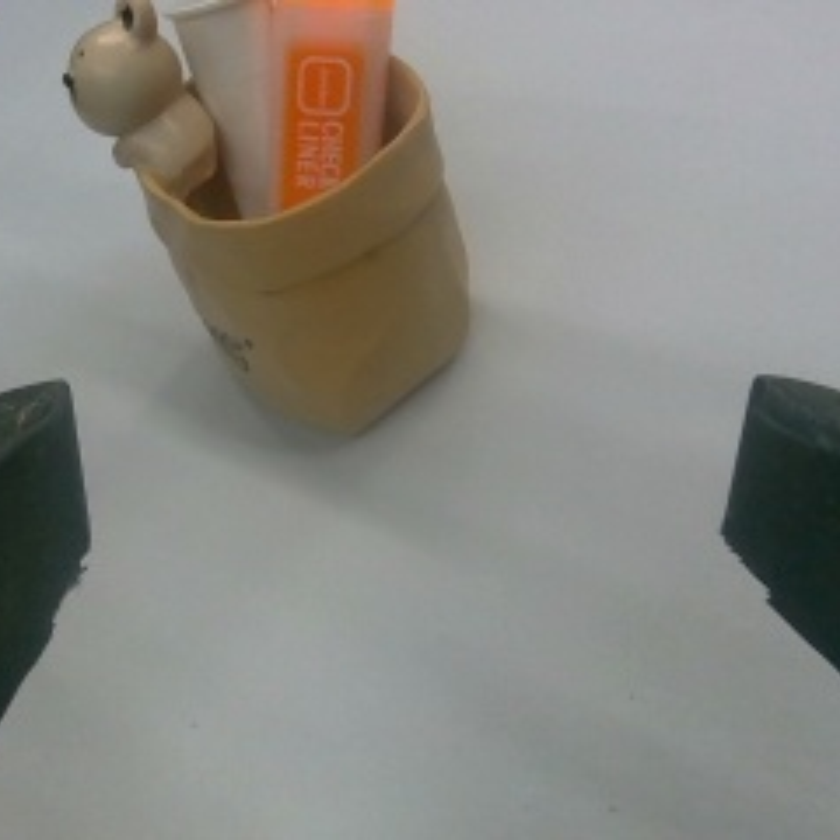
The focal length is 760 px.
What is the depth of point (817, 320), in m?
0.20
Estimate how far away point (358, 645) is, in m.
0.18
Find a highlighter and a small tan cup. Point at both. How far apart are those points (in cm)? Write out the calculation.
Highlighter: at (330, 75), depth ~ 16.7 cm
Small tan cup: at (323, 285), depth ~ 16.8 cm
Difference across the image ~ 4.6 cm
Depth difference = 16.8 - 16.7 = 0.1 cm
Distance = sqrt(difference across the image**2 + depth difference**2) = sqrt(4.6**2 + 0.1**2) = 4.6 cm
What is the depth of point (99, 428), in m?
0.24
